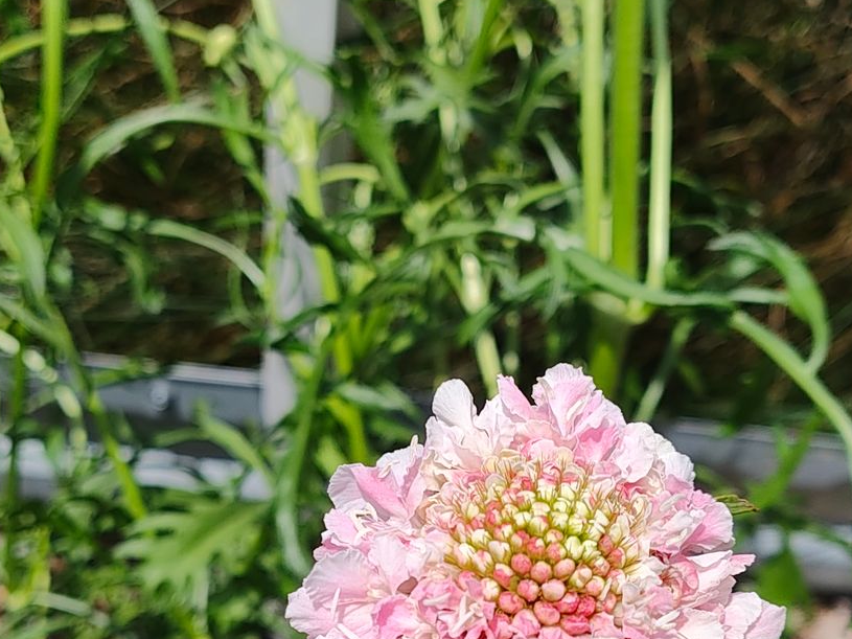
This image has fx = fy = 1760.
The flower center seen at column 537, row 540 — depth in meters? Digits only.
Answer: 0.212
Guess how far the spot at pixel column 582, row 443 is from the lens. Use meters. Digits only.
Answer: 0.215
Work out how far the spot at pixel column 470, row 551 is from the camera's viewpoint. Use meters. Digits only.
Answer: 0.211
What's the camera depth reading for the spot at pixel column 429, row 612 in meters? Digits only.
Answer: 0.208
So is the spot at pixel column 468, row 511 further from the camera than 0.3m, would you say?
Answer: nope
